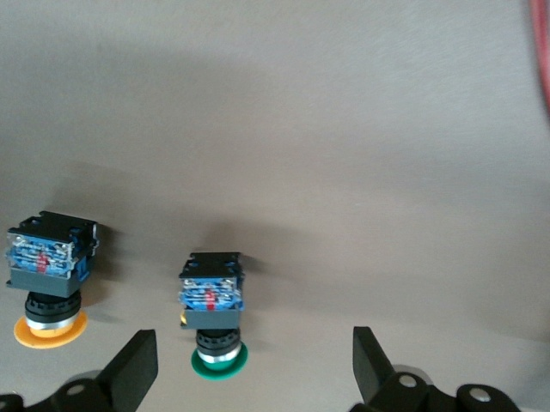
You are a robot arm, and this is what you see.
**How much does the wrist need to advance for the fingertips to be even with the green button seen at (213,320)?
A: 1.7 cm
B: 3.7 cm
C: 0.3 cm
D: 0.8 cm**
B

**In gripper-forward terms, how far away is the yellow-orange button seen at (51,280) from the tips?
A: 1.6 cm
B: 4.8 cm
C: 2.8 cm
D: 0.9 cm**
C

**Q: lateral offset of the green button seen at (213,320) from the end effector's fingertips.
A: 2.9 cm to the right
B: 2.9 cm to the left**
B

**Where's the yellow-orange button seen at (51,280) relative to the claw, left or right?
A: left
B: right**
A

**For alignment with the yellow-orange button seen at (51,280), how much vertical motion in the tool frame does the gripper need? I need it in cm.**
1.9 cm up

